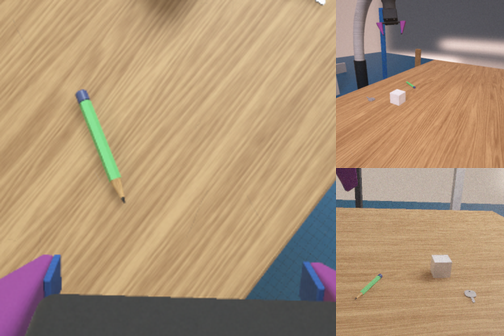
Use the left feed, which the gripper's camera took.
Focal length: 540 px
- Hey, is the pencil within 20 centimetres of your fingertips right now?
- No.
